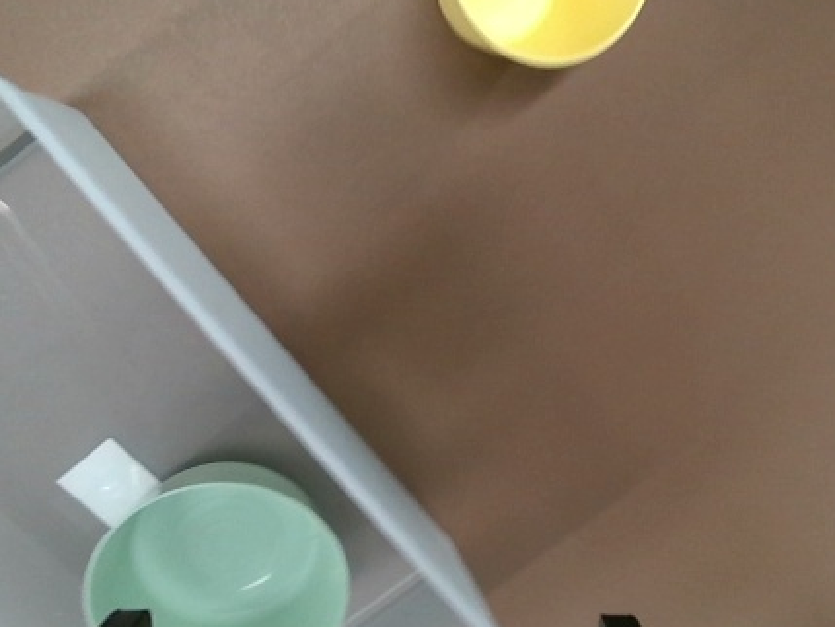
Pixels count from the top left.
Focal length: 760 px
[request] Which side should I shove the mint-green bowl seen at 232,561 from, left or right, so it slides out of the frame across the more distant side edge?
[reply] Left.
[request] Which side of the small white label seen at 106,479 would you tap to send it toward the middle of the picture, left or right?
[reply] Left.
